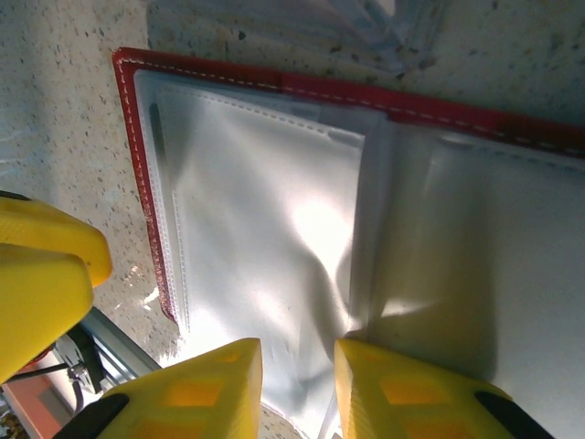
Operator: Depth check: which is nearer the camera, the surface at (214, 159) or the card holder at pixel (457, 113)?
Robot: The card holder at pixel (457, 113).
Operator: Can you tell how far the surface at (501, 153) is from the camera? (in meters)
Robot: About 0.054 m.
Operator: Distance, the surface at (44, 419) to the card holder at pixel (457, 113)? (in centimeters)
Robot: About 70.0 cm.
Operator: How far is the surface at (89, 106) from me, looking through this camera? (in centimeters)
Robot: About 13.6 cm.
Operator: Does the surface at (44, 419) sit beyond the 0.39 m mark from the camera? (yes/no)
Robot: Yes.
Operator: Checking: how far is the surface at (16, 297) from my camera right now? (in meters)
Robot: About 0.074 m.
